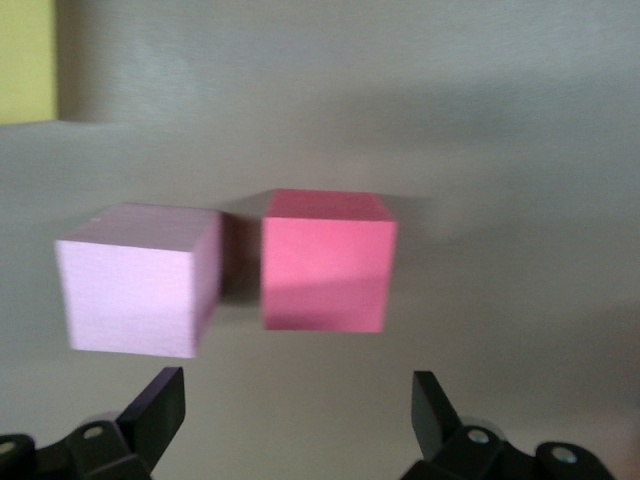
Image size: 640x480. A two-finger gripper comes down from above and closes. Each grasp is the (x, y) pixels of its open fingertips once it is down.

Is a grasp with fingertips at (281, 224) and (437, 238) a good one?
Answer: No

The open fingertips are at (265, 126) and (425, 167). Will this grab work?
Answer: No

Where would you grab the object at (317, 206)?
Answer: [[249, 251], [396, 256]]

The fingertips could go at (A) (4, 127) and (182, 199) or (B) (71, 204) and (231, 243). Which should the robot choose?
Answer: B

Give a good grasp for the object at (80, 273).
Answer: [[74, 219], [230, 298]]

